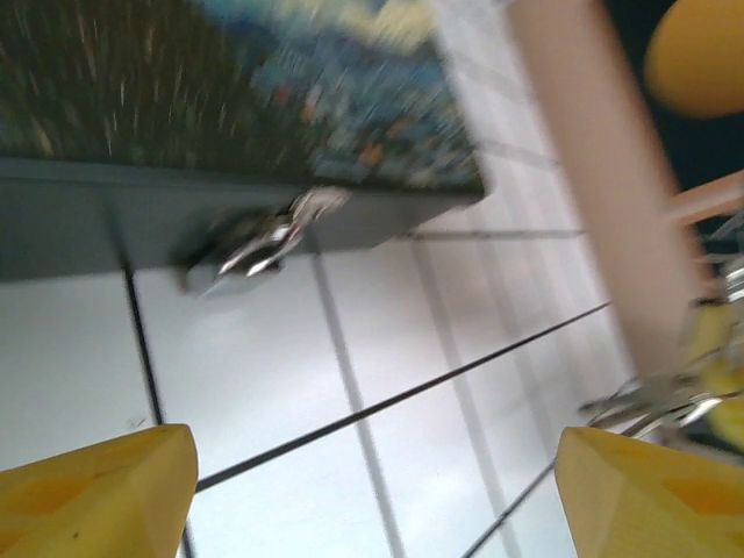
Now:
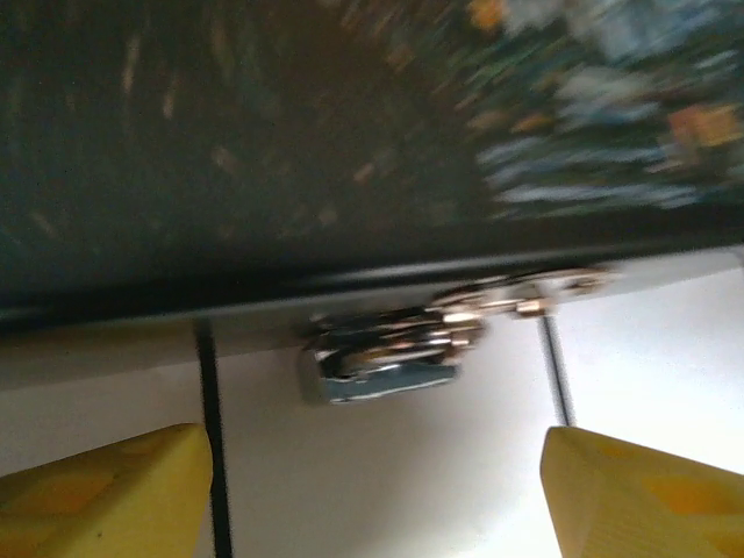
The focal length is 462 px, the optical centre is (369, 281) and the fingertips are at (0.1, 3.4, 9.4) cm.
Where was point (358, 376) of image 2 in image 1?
[229, 272]
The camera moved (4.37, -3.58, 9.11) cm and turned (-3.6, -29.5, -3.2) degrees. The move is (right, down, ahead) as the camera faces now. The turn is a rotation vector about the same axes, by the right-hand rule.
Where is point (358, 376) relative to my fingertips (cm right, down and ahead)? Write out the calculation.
In image 1: (229, 272)
Lens distortion: small
With the camera's turn undone = (229, 272) rotated by (3.6, 29.5, 3.2) degrees = (474, 242)
Disparity in y = 242 − 376 = -134 px
Pixels from centre = 242 − 281 = -39 px
Depth = (focal length × move down − pixels from centre × move ahead) ÷ disparity = (462 × (-3.58) − (-39) × 9.11) ÷ (-134) = (-1653.96 − (-355.29)) ÷ (-134) = -1298.67 ÷ (-134) = 9.7 cm
Right of the camera = (x − centre x) × depth ÷ focal length = (358 − 369) × 9.7 ÷ 462 = -0.2 cm
Down from the camera = (y − centre y) × depth ÷ focal length = (376 − 281) × 9.7 ÷ 462 = 2.0 cm
Offset = (right, down, depth) − fingertips = (-0.2, 2.0, 9.7) − (0.1, 3.4, 9.4) = (-0.3, -1.4, 0.3) cm
Would closing now pinch that exact spot? maybe
